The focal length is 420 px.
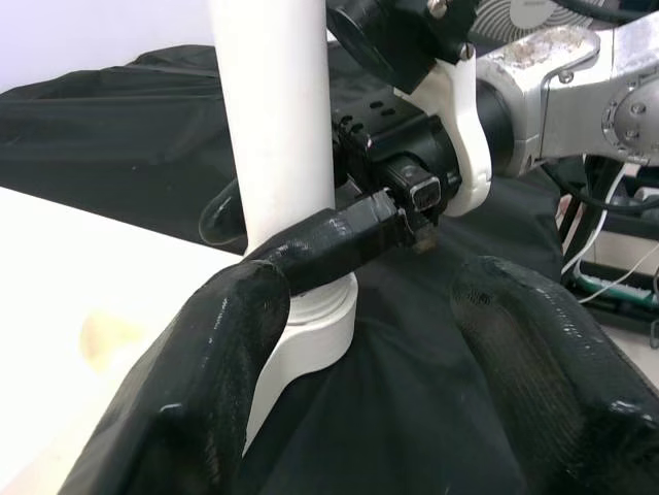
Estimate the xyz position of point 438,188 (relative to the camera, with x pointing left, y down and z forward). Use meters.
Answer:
(-0.041, -0.023, 0.157)

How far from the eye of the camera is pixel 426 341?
0.682 feet

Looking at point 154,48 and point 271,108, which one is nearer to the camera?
point 271,108

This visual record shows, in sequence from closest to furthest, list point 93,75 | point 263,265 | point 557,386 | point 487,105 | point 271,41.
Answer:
1. point 557,386
2. point 263,265
3. point 271,41
4. point 487,105
5. point 93,75

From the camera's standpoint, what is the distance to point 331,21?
0.448ft

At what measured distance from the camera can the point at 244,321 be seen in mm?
72

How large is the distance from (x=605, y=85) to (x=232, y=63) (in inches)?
6.25

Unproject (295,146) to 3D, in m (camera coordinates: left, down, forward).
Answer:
(0.012, -0.035, 0.143)

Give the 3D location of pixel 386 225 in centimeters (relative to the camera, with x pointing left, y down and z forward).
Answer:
(-1.9, -0.8, 14.5)

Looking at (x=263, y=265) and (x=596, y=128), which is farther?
(x=596, y=128)

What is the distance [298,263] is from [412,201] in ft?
0.158

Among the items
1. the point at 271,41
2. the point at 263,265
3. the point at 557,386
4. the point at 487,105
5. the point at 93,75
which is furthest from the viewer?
the point at 93,75

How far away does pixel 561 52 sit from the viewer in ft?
0.604

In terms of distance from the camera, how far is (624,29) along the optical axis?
0.603 ft

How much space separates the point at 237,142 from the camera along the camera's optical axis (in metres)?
0.150

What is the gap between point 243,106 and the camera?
0.462ft

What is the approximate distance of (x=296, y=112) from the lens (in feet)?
0.457

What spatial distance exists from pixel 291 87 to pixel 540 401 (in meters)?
0.114

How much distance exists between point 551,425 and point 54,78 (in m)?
0.592

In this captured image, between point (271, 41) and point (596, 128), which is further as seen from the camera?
point (596, 128)

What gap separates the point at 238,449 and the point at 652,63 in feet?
0.708

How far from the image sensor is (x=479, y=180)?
6.56 inches

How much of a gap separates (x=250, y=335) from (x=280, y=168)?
8.3cm
